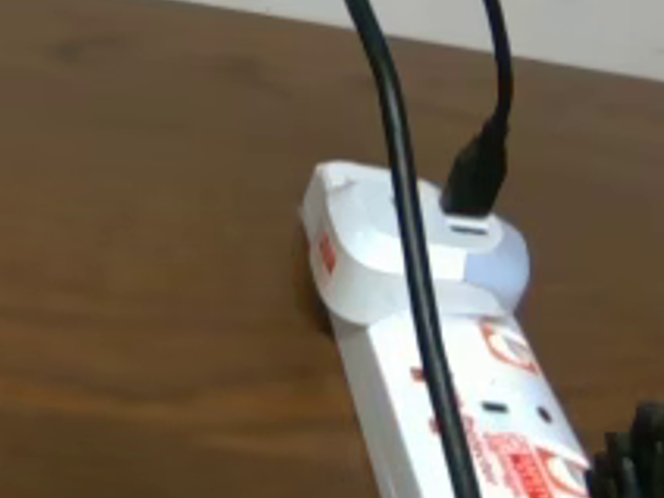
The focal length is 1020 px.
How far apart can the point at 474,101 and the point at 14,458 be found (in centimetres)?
36.2

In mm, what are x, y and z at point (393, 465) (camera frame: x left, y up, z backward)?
(-16, -65, -333)

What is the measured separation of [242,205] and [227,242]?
0.029 metres

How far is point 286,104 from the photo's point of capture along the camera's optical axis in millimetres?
524

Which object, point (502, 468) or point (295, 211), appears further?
point (295, 211)

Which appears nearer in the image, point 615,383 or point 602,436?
point 602,436

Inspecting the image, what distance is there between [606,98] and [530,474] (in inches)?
14.97

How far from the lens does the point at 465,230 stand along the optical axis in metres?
0.374

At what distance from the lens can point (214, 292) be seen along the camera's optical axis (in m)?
0.385

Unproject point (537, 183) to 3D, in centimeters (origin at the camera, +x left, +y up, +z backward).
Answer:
(-9.8, 3.4, -54.5)

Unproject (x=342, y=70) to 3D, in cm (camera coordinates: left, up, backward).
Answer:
(-0.5, 9.9, -57.3)

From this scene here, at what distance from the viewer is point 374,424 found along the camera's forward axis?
0.350 m

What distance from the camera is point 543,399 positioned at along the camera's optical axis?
0.365m

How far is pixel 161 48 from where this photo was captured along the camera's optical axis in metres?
0.540

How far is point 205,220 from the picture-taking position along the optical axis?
421 millimetres

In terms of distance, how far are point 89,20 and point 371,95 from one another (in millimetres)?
160

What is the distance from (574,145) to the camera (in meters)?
0.596

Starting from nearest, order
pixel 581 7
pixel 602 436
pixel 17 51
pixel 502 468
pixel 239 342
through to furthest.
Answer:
pixel 502 468
pixel 239 342
pixel 602 436
pixel 17 51
pixel 581 7

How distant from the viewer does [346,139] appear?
19.98 inches

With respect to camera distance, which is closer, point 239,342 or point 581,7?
point 239,342

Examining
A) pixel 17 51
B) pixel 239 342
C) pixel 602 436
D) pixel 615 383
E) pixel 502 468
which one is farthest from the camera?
pixel 17 51

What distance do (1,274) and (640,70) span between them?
47.5 centimetres

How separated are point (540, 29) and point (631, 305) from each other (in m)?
0.247
